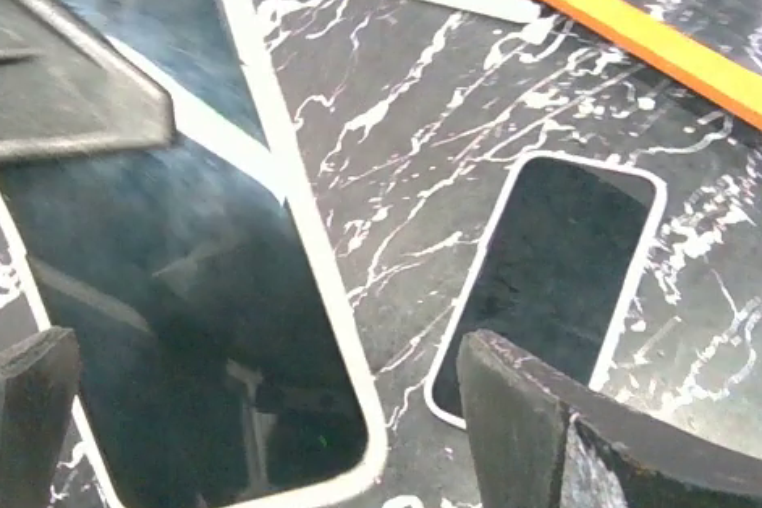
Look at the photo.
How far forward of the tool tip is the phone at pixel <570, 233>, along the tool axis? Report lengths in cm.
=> 15.0 cm ahead.
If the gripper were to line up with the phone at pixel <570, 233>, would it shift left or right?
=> The phone at pixel <570, 233>? right.
